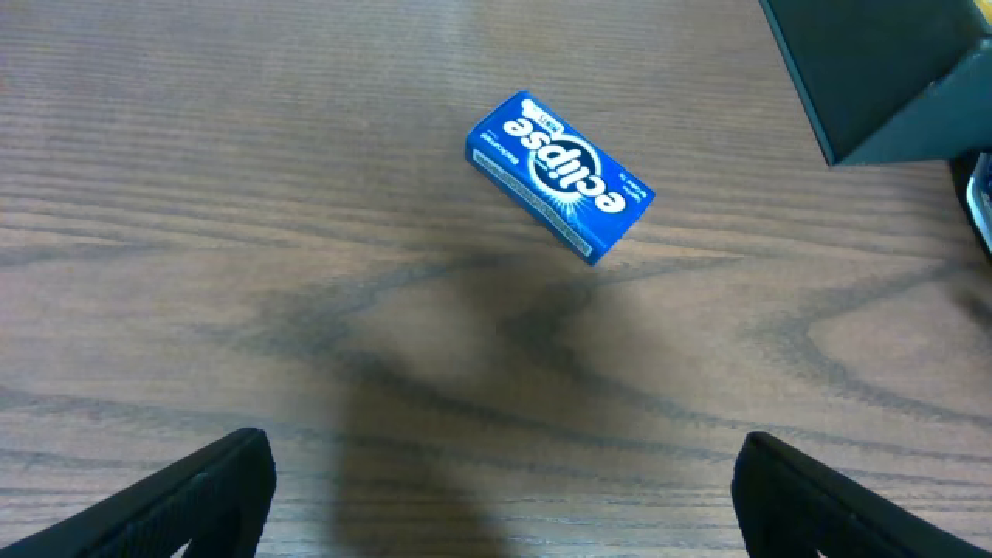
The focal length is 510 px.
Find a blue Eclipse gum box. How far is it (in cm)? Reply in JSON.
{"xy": [552, 171], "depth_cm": 20.9}
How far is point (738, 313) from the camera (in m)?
0.218
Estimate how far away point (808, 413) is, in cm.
20.4
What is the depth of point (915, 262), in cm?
23.3
